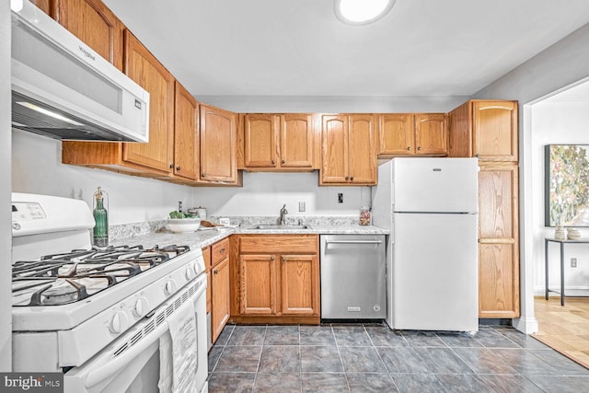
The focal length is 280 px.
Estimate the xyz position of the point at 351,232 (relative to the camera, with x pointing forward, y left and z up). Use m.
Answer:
(2.64, -0.52, -0.33)

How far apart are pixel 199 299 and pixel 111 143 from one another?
0.96m

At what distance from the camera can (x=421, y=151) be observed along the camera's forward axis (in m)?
3.06

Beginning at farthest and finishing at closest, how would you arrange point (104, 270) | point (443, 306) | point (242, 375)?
point (443, 306) > point (242, 375) > point (104, 270)

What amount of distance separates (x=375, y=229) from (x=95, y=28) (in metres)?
2.46

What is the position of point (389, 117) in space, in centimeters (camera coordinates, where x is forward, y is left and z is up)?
(306, -102, 85)

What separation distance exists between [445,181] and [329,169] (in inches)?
43.5

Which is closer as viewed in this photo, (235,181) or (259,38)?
(259,38)

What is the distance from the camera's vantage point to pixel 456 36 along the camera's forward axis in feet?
6.88

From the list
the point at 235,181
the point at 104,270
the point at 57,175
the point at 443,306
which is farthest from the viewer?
the point at 235,181

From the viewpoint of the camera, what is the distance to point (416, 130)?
120 inches

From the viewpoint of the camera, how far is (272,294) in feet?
8.66

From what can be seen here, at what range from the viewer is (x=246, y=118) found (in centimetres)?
304

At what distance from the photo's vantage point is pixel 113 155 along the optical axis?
1.53 meters

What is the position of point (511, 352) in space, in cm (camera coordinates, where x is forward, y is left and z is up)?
(215, -164, -118)

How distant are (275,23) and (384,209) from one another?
6.03 ft

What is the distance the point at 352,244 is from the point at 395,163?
32.3 inches

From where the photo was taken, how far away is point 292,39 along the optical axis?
2125mm

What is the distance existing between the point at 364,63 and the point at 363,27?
523 mm

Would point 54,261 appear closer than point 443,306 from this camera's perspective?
Yes

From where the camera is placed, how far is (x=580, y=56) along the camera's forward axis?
204cm

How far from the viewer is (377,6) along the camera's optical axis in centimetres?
175

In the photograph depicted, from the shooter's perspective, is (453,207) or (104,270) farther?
(453,207)
